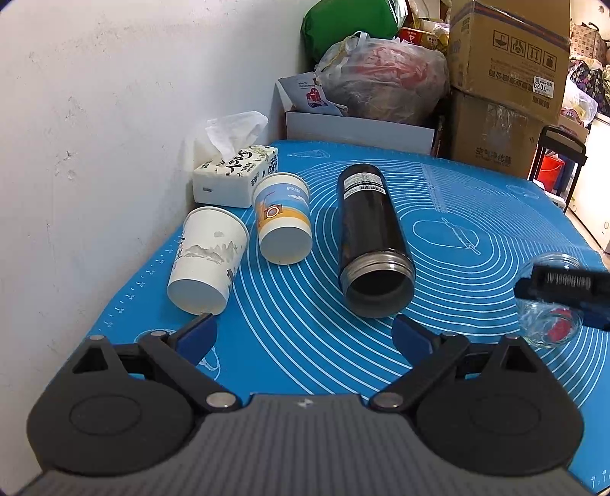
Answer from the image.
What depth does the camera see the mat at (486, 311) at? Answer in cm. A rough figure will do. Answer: 23 centimeters
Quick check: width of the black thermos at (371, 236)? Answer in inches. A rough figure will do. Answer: 2 inches
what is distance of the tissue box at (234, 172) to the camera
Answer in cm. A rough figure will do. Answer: 35 centimeters
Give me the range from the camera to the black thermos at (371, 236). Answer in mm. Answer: 226 millimeters
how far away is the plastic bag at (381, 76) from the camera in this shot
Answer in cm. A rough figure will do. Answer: 58 centimeters
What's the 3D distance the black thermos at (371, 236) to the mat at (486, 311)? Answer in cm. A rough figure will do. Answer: 14 centimeters
